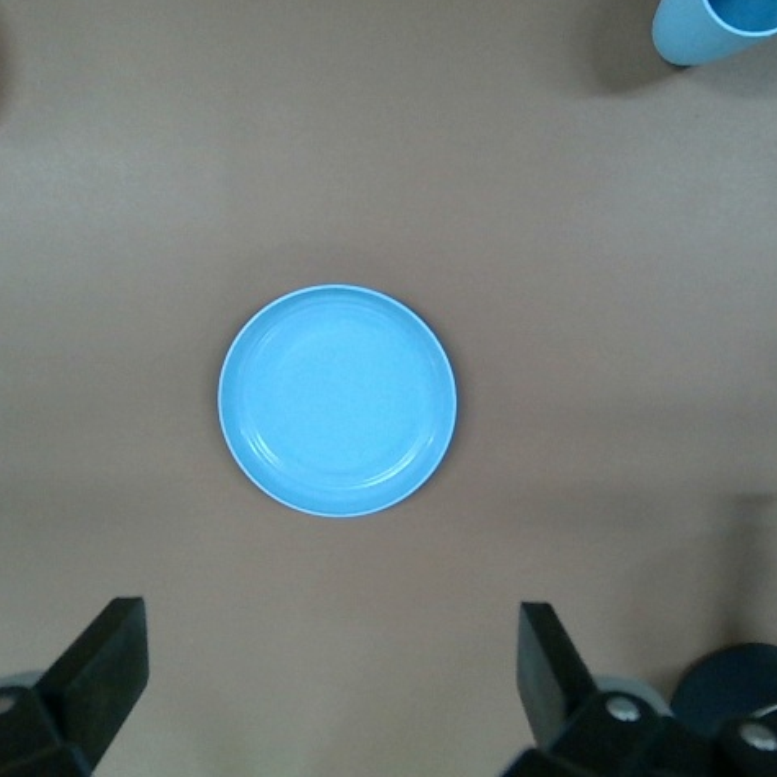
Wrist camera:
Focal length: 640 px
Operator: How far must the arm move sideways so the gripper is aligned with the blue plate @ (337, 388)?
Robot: Left by 2.2 centimetres
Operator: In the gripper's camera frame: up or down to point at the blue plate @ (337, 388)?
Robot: Up
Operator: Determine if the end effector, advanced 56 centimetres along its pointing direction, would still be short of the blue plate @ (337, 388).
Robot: No
